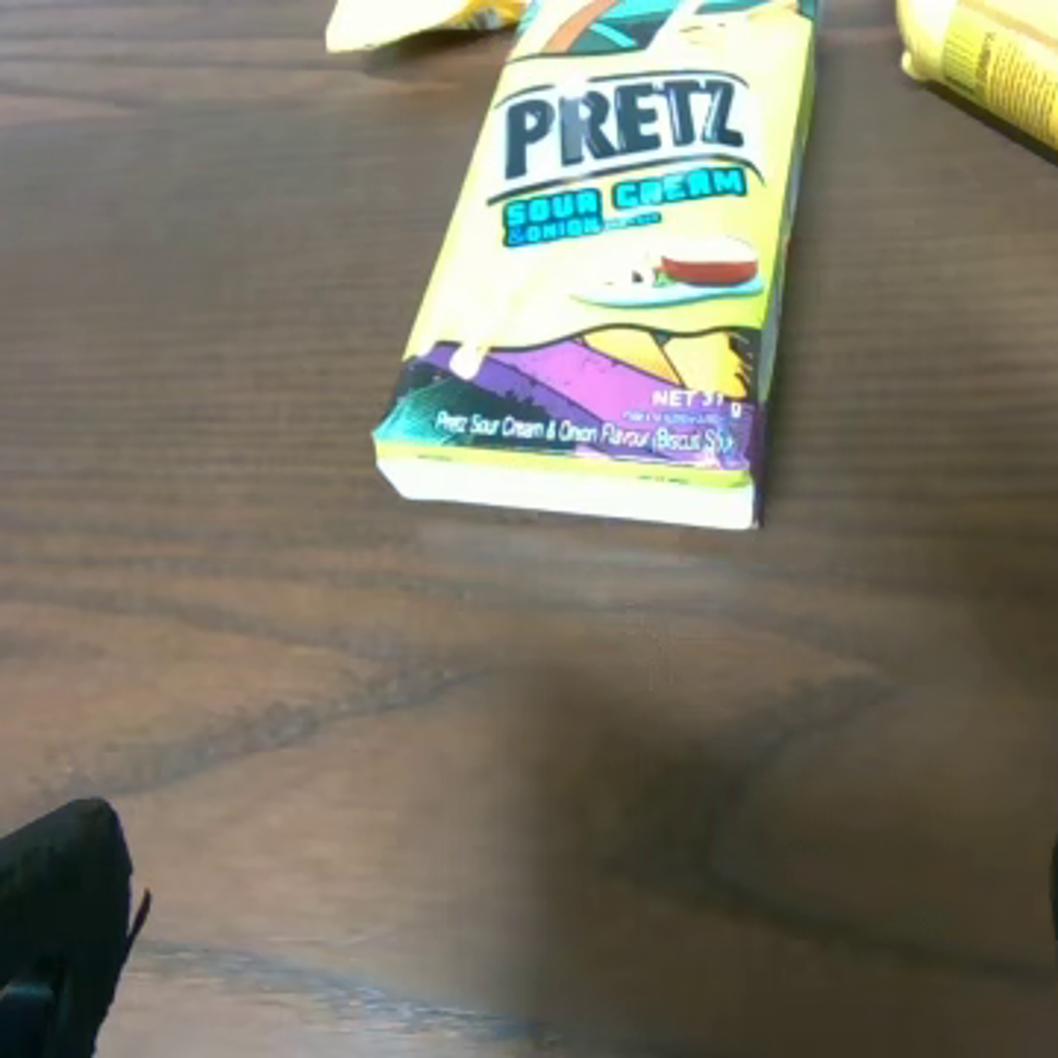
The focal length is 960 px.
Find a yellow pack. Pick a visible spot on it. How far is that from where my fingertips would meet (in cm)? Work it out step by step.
Where the fingertips would meet: at (574, 875), depth ≈ 9.5 cm
Yellow pack: at (589, 362), depth ≈ 18.9 cm
Ahead = object depth − fingertip depth = 18.9 − 9.5 = 9.4 cm
Right of the fingertips ≈ 0.3 cm
Down from the fingertips ≈ -6.7 cm
Total distance = √(ahead² + right² + down²) = √(9.4² + 0.3² + (-6.7)²) = 11.5 cm
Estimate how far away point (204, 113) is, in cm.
28.8
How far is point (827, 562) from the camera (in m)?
0.193
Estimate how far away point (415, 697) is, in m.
0.192
